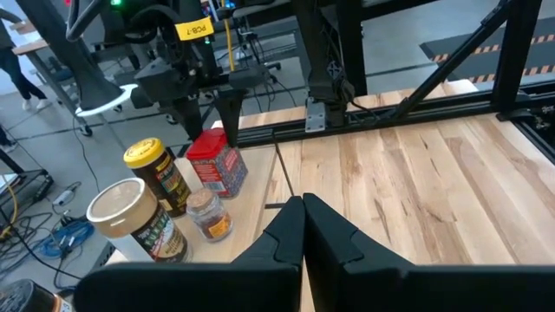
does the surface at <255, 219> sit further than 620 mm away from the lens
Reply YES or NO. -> NO.
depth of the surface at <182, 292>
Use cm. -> 3.5
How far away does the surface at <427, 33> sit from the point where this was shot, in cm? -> 303.1
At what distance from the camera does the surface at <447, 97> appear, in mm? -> 690
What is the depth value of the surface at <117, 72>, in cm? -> 319.8
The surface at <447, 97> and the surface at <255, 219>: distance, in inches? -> 23.7
